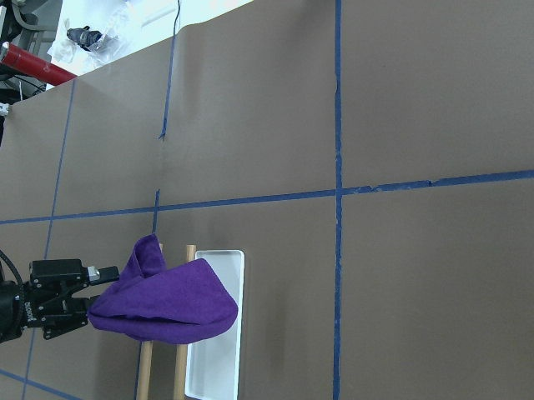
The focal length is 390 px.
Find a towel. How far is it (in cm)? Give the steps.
Pixel: (180, 304)
Endpoints: (119, 278), (224, 331)
Size in pixels = sqrt((224 - 119)**2 + (331 - 278)**2) = 118 px
Actual size ~ 16.9 cm
Depth = focal length * actual size / size in pixels = 390 * 16.9 / 118 = 55.9 cm
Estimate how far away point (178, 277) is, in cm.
55.4
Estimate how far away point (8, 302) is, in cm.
48.9
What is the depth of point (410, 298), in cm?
49.5
